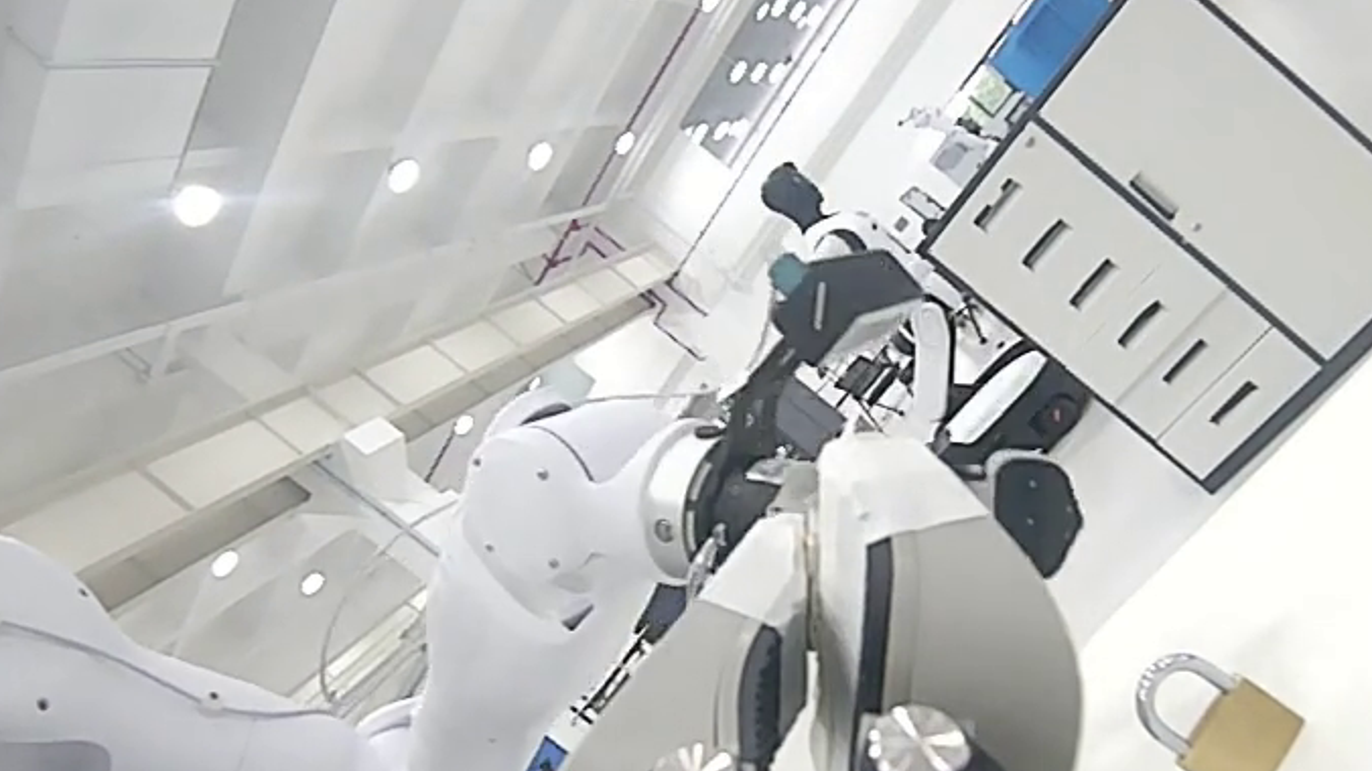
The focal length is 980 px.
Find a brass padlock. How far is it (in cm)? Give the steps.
Position in the image: (1243, 737)
Endpoints: (1180, 764), (1242, 676)
Size in the image = √((1242 - 1180)² + (764 - 676)²) = 108 px
Physical size ≈ 4.2 cm
Distance from the camera = focal length × physical size / size in the image = 980 × 4.2 / 108 = 38.1 cm
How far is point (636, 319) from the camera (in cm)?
632.3
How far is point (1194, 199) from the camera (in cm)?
226.0
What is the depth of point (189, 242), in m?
4.257
